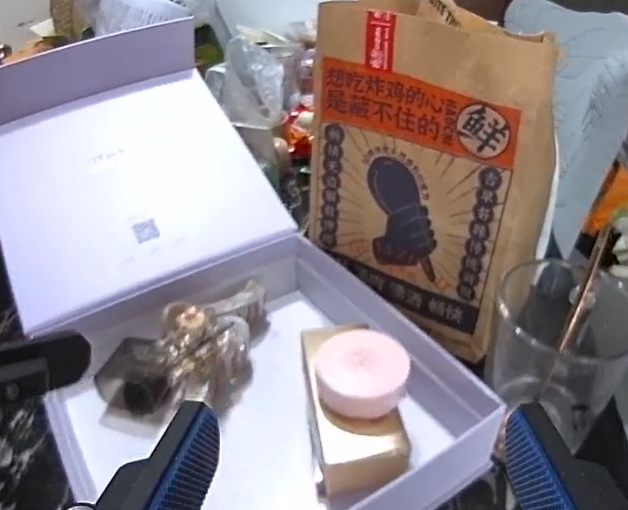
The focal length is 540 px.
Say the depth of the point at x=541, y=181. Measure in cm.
~30.9 centimeters
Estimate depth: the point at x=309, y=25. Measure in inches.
~34.8 inches
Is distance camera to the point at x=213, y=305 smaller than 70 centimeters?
yes
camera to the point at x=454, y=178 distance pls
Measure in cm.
~31.9 centimeters
